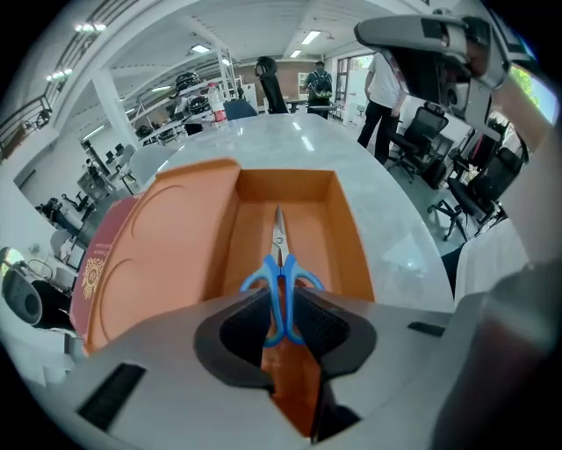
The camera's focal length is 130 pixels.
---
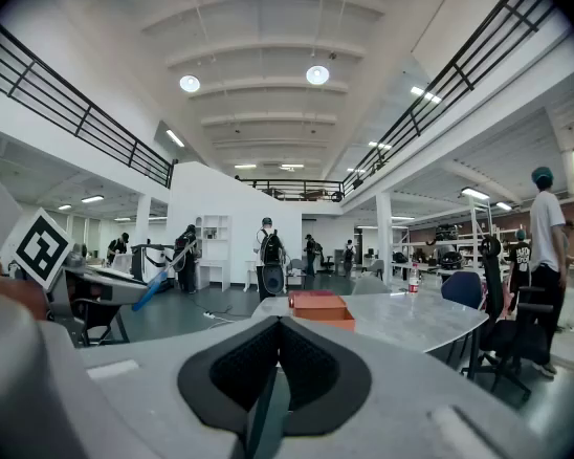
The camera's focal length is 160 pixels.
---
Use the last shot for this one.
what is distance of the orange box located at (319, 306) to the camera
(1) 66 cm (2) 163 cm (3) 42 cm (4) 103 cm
(1)
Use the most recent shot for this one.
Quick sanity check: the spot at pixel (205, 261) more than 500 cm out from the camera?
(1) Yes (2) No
(2)
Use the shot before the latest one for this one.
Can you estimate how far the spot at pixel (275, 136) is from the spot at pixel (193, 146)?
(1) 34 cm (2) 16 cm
(1)
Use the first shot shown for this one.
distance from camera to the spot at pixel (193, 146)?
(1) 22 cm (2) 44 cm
(2)
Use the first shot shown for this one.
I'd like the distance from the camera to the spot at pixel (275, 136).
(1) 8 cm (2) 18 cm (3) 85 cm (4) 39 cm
(4)
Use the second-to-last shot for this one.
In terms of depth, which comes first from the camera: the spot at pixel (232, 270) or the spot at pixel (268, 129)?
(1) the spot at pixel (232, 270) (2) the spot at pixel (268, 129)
(1)
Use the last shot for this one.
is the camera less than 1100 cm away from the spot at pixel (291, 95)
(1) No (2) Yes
(2)
